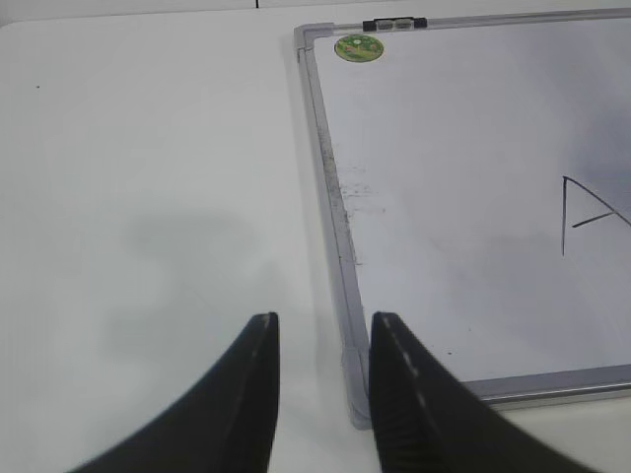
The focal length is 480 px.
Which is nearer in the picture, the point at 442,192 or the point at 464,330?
the point at 464,330

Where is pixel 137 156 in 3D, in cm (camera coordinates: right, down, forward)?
(-16.3, -5.9, 44.7)

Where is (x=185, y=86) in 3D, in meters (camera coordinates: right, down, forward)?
(-0.137, -0.141, 0.512)

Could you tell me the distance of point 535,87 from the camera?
0.496 metres

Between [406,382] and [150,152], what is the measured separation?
41.2 cm

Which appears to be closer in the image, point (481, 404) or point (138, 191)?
point (481, 404)

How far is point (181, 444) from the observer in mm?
66

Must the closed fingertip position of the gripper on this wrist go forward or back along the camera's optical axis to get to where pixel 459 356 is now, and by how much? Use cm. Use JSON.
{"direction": "forward", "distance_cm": 19.9}

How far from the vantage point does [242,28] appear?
584mm

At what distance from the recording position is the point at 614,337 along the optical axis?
0.327m

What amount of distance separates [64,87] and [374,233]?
36.6 cm

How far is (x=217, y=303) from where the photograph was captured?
351mm

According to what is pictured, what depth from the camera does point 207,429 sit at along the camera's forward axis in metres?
0.071

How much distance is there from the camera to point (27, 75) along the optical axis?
0.523m

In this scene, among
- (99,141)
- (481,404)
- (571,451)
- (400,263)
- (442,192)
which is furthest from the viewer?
(99,141)

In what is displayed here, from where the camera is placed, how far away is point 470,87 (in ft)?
1.630

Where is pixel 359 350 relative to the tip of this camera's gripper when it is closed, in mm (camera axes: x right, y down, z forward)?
(26, 54, 200)

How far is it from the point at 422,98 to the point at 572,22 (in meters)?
0.241

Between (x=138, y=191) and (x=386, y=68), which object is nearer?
(x=138, y=191)

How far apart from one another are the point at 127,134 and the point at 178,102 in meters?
0.063

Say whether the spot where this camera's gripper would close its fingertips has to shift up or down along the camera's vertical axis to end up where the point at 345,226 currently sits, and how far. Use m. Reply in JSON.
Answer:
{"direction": "up", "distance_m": 0.027}

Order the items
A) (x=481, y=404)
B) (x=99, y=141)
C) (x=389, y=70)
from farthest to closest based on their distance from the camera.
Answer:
(x=389, y=70) → (x=99, y=141) → (x=481, y=404)

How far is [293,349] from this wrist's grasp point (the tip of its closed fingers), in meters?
0.216

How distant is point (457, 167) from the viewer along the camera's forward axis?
426 millimetres

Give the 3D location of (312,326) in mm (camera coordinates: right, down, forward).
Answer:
(-3, 74, 339)

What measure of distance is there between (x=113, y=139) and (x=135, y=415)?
0.265 metres

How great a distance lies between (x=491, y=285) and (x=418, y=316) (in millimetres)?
61
